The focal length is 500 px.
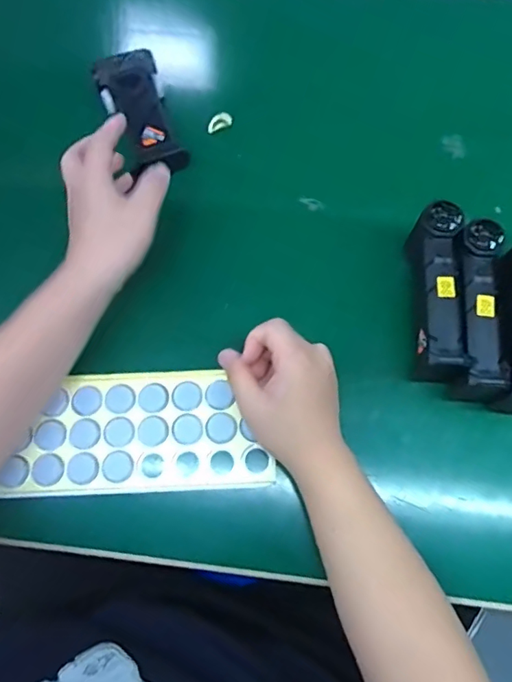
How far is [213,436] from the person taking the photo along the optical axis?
460mm

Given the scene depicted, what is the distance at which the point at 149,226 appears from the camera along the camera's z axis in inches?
17.23

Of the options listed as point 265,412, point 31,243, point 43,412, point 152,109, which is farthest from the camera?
point 31,243

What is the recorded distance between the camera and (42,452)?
0.45 metres

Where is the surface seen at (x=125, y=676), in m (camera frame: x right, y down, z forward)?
(-0.105, 0.270, 0.401)

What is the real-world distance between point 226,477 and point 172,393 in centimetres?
9.2

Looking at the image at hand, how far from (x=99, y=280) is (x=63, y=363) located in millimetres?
80

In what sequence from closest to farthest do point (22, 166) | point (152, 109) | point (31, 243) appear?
point (152, 109)
point (22, 166)
point (31, 243)

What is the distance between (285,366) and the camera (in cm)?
40.9

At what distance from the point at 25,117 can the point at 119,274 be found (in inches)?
12.32

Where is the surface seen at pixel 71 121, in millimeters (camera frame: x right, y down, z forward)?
(-246, -293, 666)

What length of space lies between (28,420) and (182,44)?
2.826 feet

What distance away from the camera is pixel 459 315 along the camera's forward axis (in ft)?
1.41

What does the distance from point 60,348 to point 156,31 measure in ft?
2.71

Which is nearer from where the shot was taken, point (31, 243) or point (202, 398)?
point (202, 398)

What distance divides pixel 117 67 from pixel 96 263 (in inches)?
11.00

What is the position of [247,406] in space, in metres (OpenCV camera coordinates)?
(-0.007, 0.055, 0.421)

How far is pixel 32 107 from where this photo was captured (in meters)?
0.60

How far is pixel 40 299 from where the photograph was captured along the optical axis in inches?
15.88

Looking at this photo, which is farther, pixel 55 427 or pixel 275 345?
pixel 55 427

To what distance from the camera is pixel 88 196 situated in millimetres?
422

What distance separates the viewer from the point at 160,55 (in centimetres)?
101.5

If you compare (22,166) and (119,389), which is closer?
(119,389)
